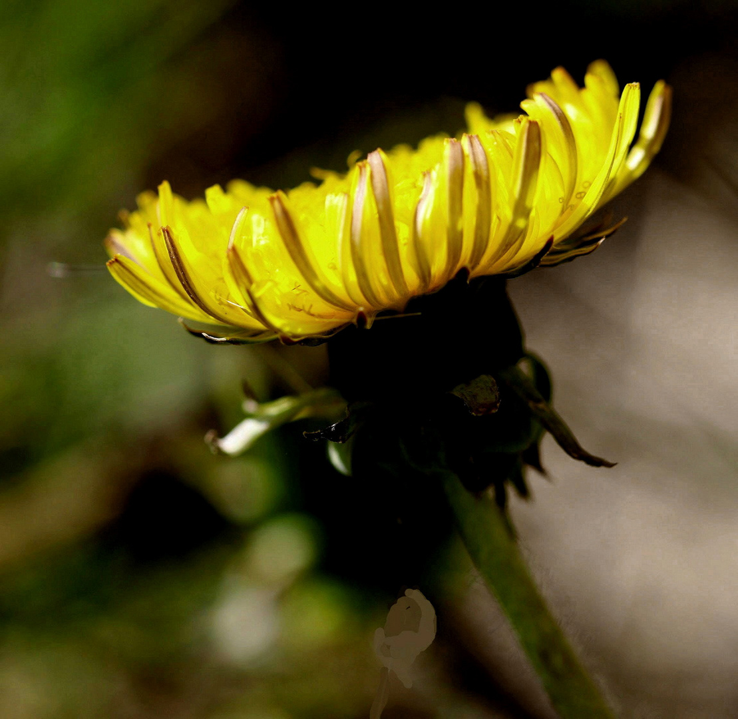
how far away is the point at <436, 484> from the camera in this shot
(Unit: centimetres) Answer: Roughly 8.6 centimetres from the viewpoint.
Find the distance between the green sepal @ <548, 415> and the camera. (Unit: centimetres) Answer: That's 8.1 centimetres.
What's the camera's distance to the brown-tipped petal @ <609, 162>? (Unit: centimetres) Answer: Roughly 7.4 centimetres.
If you measured straight from the green sepal @ <548, 415> to the brown-tipped petal @ <609, 162> with a ruler, what would you get? (Unit: centimetres) Answer: That's roughly 1.9 centimetres.
Depth of the point at <380, 263> from the viewer? (Unit: centimetres) Answer: Depth: 7.5 centimetres.
What distance is the point at <438, 402> from the camera at? (Unit: centimetres) Answer: The point at <438, 402> sits about 8.1 centimetres away.
Find the depth of the point at <317, 334>. (Unit: centimetres) Answer: 8.0 centimetres, roughly.
